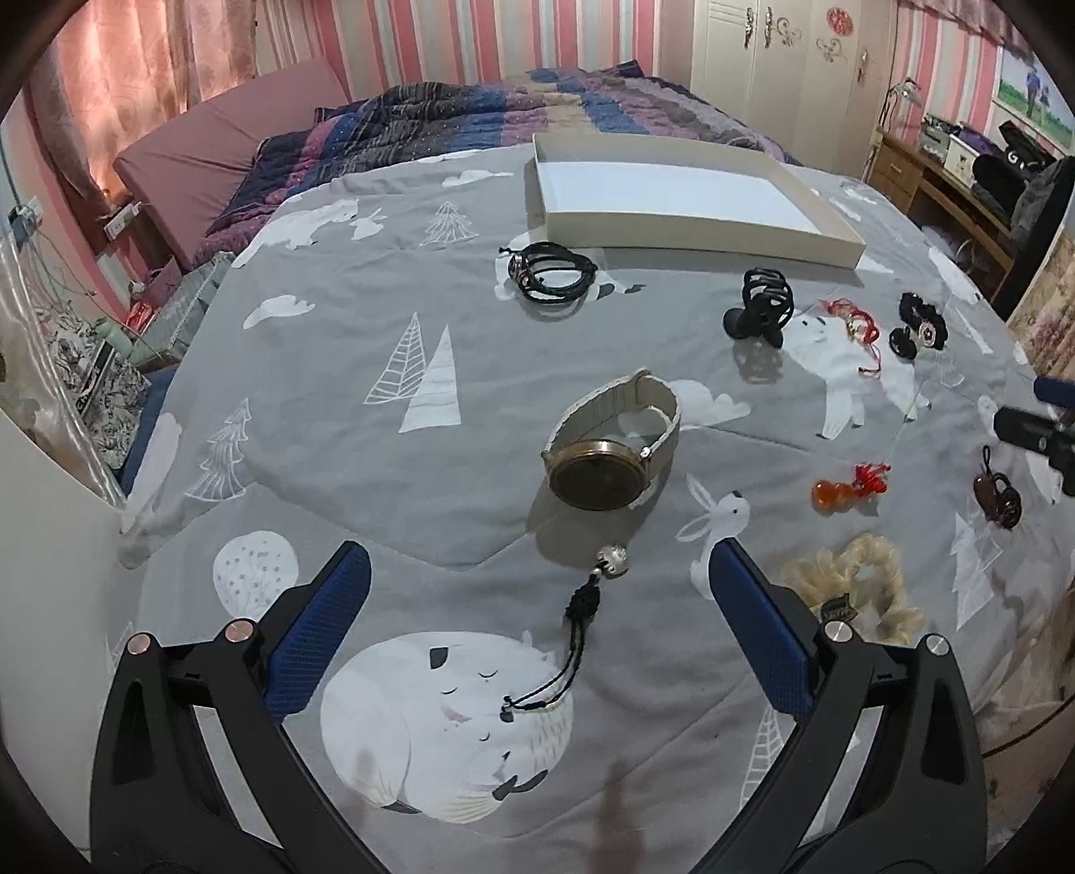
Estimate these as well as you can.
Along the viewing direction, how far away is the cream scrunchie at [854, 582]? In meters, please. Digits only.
0.15
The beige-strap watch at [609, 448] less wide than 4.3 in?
Yes
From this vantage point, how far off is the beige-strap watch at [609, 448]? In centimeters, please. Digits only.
17
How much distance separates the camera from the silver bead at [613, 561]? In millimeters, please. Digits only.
182
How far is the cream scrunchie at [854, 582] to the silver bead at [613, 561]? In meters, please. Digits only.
0.13
